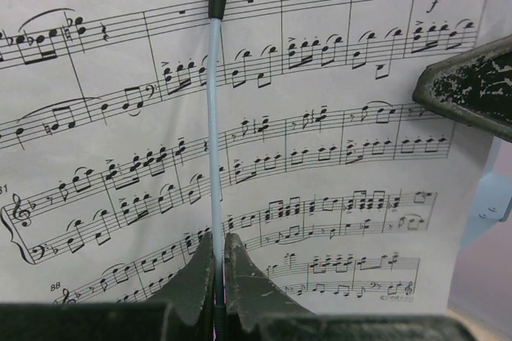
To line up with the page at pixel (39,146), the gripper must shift left.
